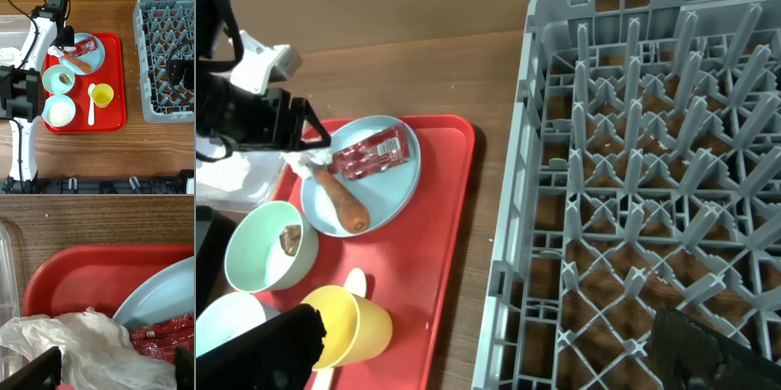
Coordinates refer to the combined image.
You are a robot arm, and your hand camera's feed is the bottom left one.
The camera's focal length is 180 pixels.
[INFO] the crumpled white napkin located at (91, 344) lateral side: left
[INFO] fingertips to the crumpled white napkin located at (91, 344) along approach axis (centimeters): 1.3
